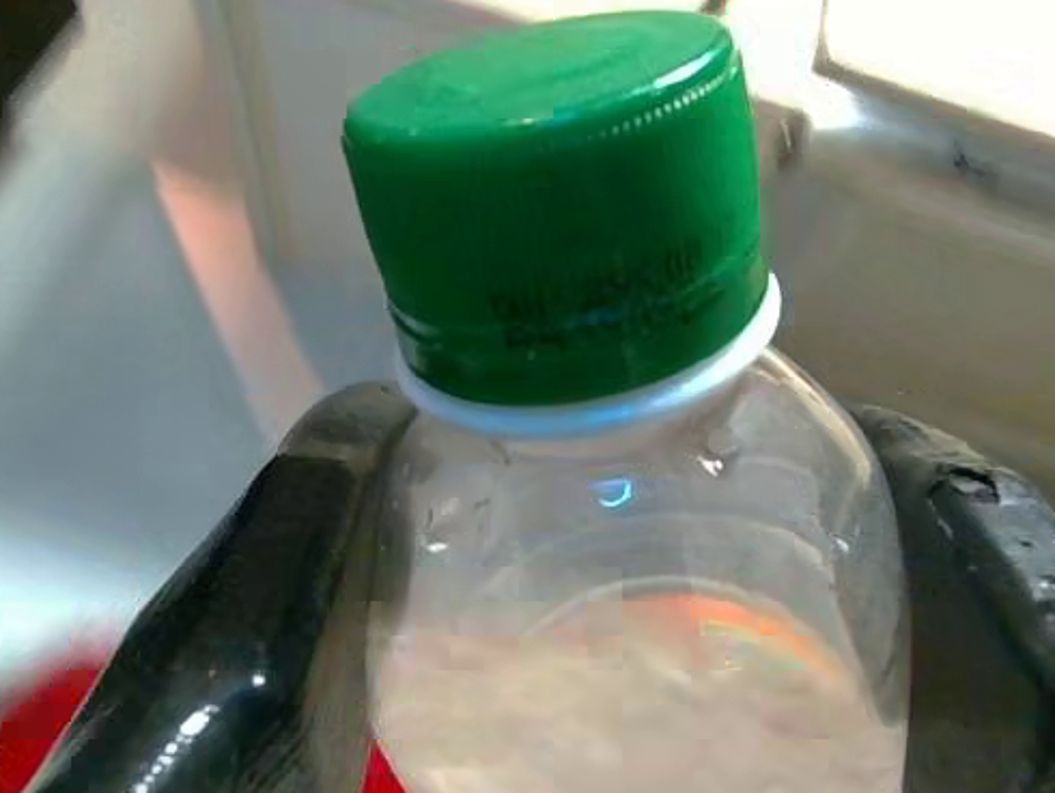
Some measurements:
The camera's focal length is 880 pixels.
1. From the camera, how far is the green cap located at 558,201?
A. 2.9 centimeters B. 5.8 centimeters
B.
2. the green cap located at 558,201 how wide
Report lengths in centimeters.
2.9 centimeters.
